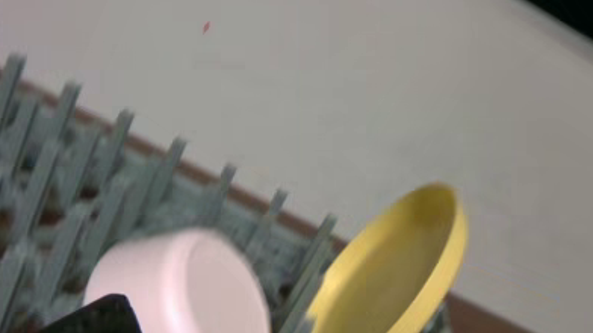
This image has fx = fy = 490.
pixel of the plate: (389, 277)
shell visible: no
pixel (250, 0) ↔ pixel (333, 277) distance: 34.6 cm
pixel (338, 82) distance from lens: 61.0 cm
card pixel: not in this picture
